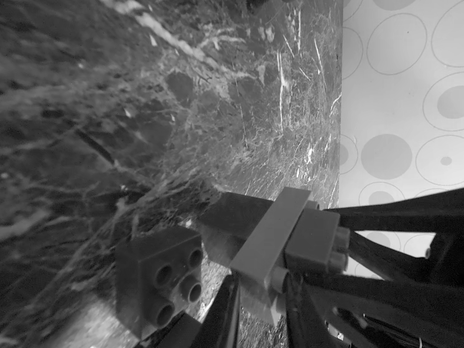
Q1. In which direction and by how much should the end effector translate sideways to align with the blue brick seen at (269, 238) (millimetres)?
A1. right by 4 mm

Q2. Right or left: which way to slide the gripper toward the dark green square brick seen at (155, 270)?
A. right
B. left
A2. B

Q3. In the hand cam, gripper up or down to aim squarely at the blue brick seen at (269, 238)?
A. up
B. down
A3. A

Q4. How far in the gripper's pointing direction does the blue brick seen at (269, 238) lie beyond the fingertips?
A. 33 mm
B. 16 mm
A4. B

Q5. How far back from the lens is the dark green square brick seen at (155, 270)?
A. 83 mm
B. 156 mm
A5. A

